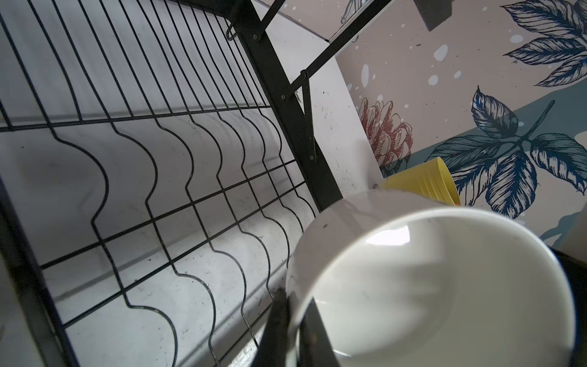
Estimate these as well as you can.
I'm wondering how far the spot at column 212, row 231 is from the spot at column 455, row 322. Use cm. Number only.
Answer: 20.1
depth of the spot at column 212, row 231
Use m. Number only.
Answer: 0.211
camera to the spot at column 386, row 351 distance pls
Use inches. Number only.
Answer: 5.0
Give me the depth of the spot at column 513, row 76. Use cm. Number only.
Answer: 45.7
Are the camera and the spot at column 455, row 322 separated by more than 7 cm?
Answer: yes
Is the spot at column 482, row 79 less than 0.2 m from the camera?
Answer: no
